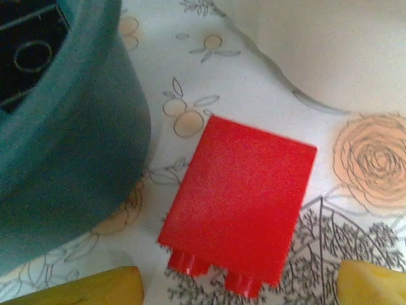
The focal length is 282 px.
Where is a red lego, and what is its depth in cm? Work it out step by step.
Position in the image: (238, 206)
Edges: (216, 266), (258, 129)
Size in pixels = √((258 - 216)² + (266 - 129)²) = 143 px
Physical size ≈ 3.8 cm
Depth = focal length · physical size / size in pixels = 282 · 3.8 / 143 = 7.5 cm
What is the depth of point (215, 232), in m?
0.07
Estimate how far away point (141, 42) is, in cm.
12.9
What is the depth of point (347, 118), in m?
0.11
